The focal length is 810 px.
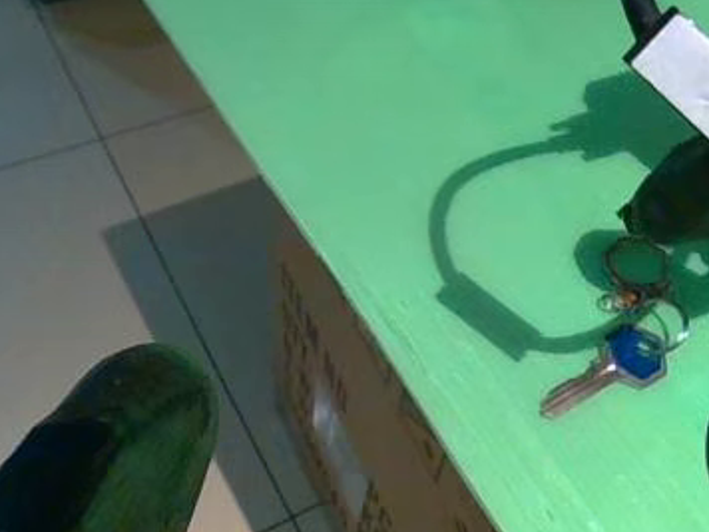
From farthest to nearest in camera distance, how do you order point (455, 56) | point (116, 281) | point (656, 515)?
point (116, 281)
point (455, 56)
point (656, 515)

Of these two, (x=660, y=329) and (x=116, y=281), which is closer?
(x=660, y=329)

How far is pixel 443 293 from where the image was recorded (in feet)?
0.873

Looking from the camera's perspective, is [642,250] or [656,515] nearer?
[656,515]

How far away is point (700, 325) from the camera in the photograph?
0.263m

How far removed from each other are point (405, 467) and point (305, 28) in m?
0.243

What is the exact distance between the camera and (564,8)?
0.359m

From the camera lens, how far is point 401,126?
12.20 inches

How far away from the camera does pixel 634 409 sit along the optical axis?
244mm

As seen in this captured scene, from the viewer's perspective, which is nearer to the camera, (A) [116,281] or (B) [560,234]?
(B) [560,234]

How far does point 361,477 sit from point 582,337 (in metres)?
0.356

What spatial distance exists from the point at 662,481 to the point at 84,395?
196mm

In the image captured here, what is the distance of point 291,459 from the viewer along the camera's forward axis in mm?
824

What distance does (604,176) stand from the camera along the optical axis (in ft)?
0.986

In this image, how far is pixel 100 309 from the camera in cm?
88.4

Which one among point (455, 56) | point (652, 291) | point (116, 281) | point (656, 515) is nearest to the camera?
point (656, 515)

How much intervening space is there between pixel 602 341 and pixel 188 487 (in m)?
0.191

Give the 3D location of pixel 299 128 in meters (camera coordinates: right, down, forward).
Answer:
(-0.020, -0.050, 0.307)

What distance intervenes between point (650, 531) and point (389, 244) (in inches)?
4.86

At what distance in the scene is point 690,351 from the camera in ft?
0.842

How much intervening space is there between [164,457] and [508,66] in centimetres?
28.3

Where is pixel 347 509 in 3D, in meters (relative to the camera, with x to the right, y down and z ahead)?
(-0.006, 0.208, 0.676)

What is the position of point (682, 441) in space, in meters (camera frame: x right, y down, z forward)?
(0.101, 0.054, 0.239)
